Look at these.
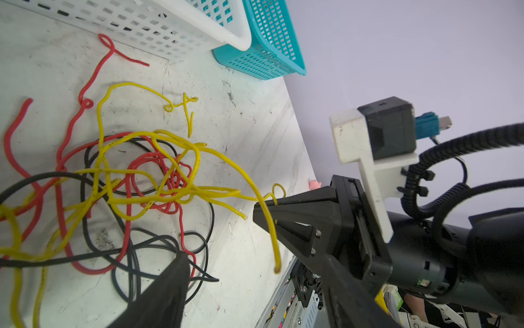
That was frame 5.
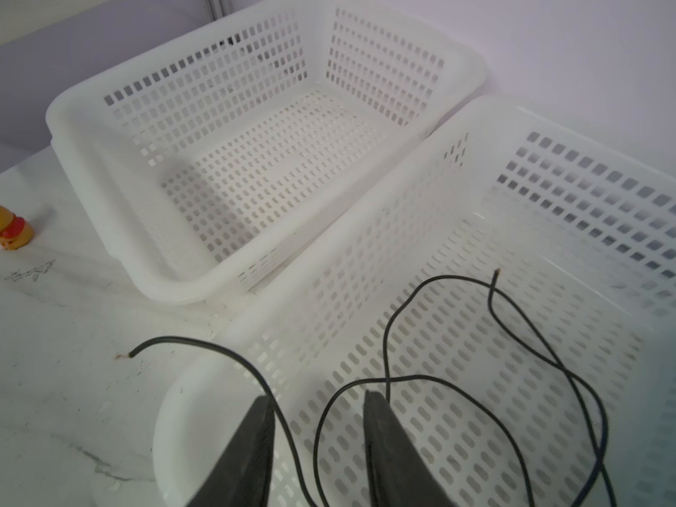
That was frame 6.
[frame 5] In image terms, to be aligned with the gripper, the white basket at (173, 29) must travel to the right.
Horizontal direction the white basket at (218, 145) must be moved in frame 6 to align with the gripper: right.
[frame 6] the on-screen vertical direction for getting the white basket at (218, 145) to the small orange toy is down
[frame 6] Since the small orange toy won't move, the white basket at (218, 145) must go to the left in the image to meet it.
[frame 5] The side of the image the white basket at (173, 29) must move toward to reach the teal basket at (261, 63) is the right.
